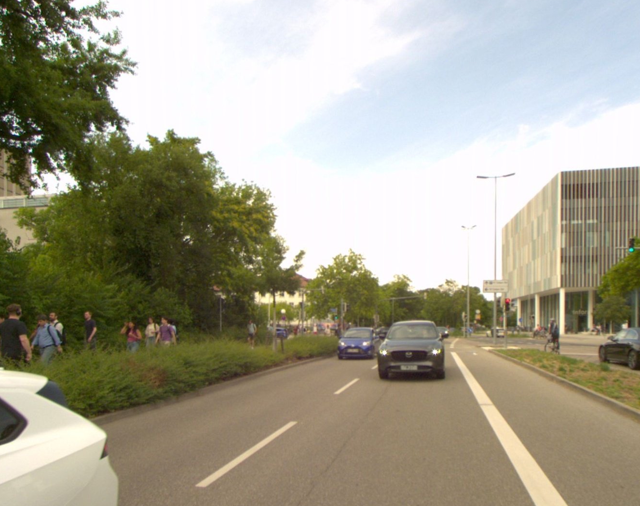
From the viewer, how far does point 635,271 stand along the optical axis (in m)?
33.5

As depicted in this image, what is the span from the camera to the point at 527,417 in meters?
7.25

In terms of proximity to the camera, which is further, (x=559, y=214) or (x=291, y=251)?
(x=559, y=214)

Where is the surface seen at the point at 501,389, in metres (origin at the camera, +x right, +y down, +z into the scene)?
(4.49, 3.37, 10.47)

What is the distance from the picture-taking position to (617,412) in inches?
278

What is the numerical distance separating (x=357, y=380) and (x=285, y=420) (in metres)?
5.73

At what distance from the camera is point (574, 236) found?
7677cm

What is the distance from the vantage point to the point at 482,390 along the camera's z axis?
1038 centimetres

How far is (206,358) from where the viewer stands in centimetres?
1108

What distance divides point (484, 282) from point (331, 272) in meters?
34.5

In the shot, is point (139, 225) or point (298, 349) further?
point (139, 225)

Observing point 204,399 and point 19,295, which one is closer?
point 204,399

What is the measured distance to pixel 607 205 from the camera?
7658cm

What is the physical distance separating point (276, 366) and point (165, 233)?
9913mm

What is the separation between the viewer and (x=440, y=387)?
433 inches

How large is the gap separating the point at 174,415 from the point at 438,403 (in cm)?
533

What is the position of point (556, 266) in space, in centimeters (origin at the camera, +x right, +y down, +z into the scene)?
(4162, 269, 7813)

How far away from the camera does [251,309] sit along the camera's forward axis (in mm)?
30004

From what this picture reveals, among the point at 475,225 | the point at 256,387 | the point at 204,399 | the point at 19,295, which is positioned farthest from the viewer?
the point at 475,225

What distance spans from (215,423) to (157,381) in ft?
6.53

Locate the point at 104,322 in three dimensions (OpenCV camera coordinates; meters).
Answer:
(-8.09, 2.64, 16.23)

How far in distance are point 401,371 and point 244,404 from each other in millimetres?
4781

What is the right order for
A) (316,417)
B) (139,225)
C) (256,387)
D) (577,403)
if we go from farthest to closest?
(139,225) → (256,387) → (577,403) → (316,417)
